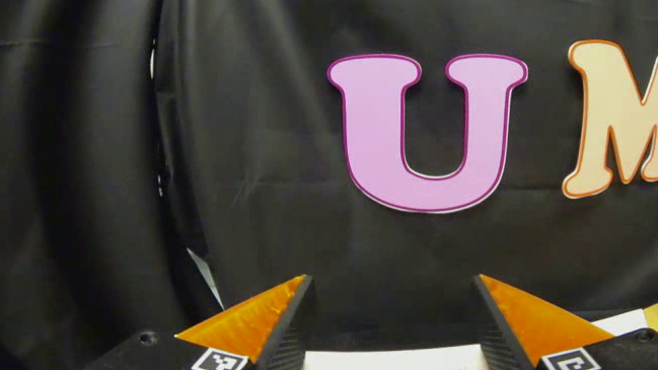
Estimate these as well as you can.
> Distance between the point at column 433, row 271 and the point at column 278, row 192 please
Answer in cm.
29.7cm
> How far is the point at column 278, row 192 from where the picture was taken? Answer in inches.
19.4in
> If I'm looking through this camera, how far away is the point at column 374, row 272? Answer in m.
0.528m
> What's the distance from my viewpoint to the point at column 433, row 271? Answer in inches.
20.4in
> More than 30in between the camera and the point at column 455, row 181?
no
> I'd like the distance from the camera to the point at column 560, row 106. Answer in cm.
37.8cm
